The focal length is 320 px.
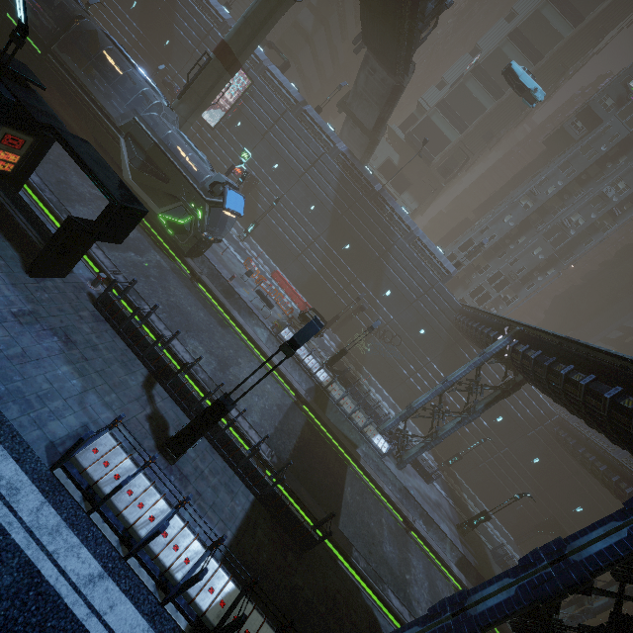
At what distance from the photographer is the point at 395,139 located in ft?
169

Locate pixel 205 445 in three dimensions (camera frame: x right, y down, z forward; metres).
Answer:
(-3.60, 4.17, 10.23)

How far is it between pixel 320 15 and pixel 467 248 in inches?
1537

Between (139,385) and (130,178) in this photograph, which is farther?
(130,178)

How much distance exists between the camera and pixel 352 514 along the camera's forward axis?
16.0 m

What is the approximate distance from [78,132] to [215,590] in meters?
25.5

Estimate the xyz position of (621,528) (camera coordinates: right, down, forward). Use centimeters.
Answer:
(733, 510, 761)

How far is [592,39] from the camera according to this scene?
43.5 metres

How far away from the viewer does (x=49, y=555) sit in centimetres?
573

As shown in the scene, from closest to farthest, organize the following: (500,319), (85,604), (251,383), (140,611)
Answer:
(85,604) → (140,611) → (251,383) → (500,319)

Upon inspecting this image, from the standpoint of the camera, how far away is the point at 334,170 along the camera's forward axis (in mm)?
33125

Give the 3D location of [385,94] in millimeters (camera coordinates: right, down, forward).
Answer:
(6767, -21858, 31156)

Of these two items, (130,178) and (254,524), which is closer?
(254,524)

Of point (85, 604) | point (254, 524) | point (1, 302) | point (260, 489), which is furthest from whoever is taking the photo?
point (260, 489)

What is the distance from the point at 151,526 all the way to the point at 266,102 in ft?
125

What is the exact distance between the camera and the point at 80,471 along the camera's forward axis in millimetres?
6816

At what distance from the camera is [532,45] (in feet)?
139

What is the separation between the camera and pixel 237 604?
22.9ft

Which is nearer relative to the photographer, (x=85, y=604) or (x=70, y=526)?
(x=85, y=604)

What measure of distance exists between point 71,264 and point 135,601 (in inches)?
368

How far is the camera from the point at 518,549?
108 feet

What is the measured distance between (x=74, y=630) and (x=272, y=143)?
37249 millimetres

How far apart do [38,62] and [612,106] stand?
2374 inches
